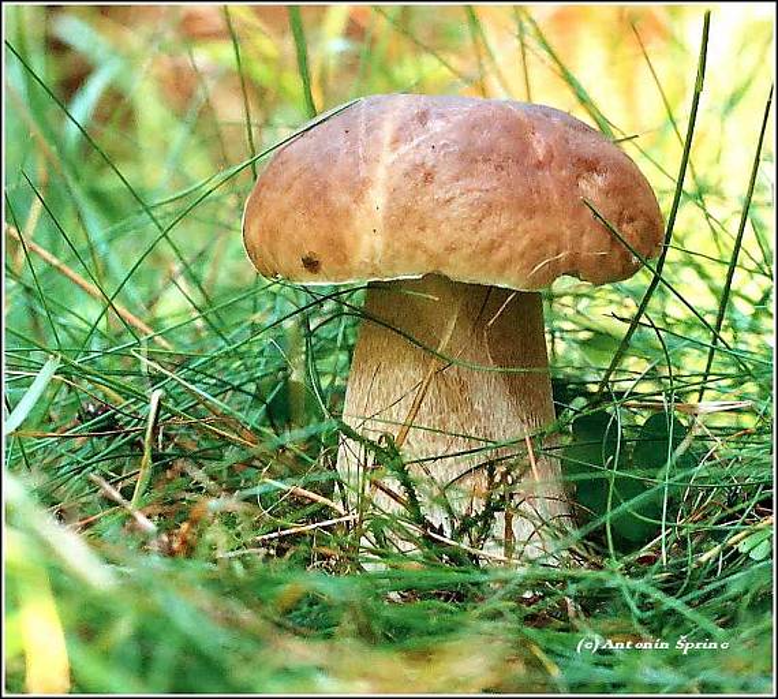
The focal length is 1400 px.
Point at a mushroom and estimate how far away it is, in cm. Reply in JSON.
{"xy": [452, 295], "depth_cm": 40.2}
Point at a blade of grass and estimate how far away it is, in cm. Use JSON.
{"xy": [673, 209], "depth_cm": 37.8}
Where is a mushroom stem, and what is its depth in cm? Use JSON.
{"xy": [457, 411], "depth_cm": 40.9}
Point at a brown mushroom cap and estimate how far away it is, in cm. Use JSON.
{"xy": [452, 197], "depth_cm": 36.3}
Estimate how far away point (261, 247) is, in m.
0.389
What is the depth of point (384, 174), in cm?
36.7
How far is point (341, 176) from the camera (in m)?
0.370
